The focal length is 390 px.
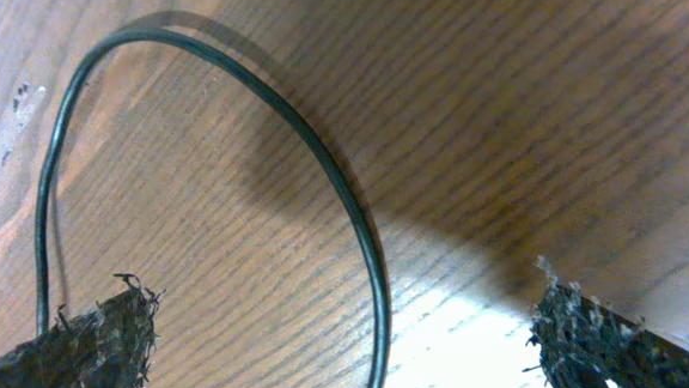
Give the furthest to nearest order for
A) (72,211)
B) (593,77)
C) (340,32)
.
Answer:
(72,211), (340,32), (593,77)

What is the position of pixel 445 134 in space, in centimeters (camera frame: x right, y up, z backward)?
(2.8, 1.7, -10.9)

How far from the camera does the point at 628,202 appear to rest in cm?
9.5

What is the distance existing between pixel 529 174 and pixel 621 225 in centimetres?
2.4

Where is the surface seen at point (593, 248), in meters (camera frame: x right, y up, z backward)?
(0.063, -0.014, -0.100)

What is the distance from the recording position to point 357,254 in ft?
0.408

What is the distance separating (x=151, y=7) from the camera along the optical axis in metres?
0.142

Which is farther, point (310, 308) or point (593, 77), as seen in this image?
point (310, 308)

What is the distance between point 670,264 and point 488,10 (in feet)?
0.251

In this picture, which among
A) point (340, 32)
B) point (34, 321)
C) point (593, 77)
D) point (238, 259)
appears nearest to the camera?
point (593, 77)

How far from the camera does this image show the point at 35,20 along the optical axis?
0.168 meters

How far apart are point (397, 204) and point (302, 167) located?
3.4 cm

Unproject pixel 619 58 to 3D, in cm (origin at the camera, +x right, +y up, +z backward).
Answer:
(6.5, 3.2, -9.2)

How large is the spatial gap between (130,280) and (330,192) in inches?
4.15

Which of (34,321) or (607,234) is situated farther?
(34,321)

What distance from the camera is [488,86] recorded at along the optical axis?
4.06 inches

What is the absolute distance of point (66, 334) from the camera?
6.8 cm

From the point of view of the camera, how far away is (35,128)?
17.8 cm

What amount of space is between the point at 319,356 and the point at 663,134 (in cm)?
11.7

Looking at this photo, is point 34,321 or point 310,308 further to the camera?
point 34,321

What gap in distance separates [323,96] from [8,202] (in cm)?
18.6

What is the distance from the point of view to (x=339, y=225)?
0.412ft

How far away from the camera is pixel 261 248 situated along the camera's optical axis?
0.138m
